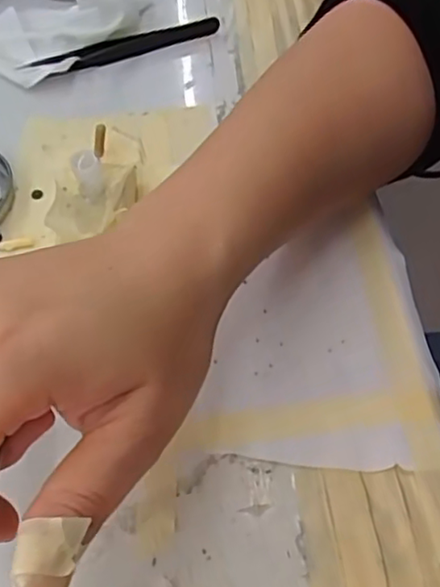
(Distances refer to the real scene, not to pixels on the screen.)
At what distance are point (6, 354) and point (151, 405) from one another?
43 mm

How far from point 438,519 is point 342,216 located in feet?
0.492

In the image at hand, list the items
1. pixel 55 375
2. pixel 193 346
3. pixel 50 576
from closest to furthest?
pixel 50 576 < pixel 55 375 < pixel 193 346

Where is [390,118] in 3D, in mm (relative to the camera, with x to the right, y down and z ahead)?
(75, -75, 294)

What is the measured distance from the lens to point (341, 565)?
216 mm

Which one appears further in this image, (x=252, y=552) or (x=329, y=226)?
(x=329, y=226)

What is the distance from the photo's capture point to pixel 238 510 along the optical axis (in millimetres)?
236

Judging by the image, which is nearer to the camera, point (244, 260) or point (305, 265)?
point (244, 260)

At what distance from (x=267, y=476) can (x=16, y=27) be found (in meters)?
0.351

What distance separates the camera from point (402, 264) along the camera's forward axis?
12.19 inches

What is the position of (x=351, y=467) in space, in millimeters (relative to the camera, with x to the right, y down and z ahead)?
(52, 69, 243)

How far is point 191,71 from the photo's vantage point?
419mm

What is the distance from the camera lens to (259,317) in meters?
0.291

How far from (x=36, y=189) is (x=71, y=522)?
234mm

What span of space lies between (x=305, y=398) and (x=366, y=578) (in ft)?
0.252

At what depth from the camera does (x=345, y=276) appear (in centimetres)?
30.4

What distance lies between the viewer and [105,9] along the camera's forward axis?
16.68 inches

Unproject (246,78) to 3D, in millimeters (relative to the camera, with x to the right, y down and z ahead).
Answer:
(16, -129, 411)

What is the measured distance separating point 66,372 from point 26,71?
0.307 metres

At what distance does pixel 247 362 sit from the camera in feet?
0.909

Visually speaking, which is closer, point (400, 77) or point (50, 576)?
point (50, 576)

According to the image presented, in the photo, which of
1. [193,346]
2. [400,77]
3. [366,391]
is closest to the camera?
[193,346]

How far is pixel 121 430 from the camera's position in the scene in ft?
0.567
